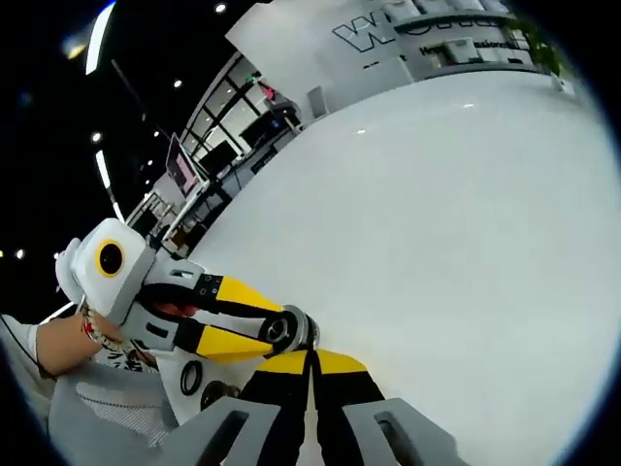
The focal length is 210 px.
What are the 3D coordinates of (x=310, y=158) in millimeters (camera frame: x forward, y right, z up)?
(446, -6, 214)

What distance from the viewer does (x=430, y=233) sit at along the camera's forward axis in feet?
0.430

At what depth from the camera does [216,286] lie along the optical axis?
141 mm

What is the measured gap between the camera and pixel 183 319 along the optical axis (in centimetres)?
11.6

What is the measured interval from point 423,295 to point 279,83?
2.681 meters

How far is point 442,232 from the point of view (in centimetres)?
12.4

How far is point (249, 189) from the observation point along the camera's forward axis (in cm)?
60.3

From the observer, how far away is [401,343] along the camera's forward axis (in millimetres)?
96

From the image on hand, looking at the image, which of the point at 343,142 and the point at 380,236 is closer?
the point at 380,236

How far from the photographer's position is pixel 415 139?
0.234 meters

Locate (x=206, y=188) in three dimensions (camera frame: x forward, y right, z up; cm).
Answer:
(64.9, -38.4, 22.3)

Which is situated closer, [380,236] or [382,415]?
[382,415]

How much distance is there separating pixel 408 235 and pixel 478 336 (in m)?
0.090

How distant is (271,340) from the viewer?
0.403 ft

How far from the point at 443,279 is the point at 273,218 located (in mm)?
260

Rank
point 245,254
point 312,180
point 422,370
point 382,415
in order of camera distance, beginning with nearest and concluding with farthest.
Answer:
point 382,415
point 422,370
point 245,254
point 312,180

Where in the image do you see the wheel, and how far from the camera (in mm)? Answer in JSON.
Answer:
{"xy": [289, 329], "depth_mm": 121}

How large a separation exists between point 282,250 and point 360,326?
0.138m
